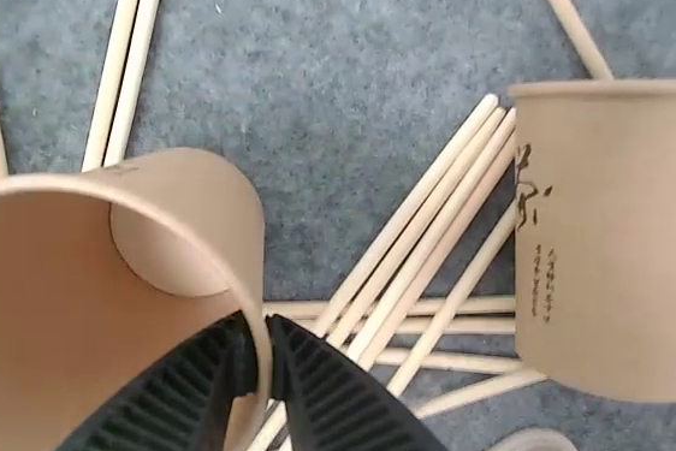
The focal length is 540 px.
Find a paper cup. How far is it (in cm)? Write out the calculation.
Pixel: (597, 140)
Edge pixels: (593, 82), (593, 392)
Span in pixels = 392 − 82 = 310 px
Physical span ≈ 8.4 cm
Depth = focal length × physical span ÷ span in pixels = 540 × 8.4 ÷ 310 = 14.6 cm
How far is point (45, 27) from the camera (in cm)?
18.1
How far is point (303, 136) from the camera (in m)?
0.191
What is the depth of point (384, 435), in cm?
9.6
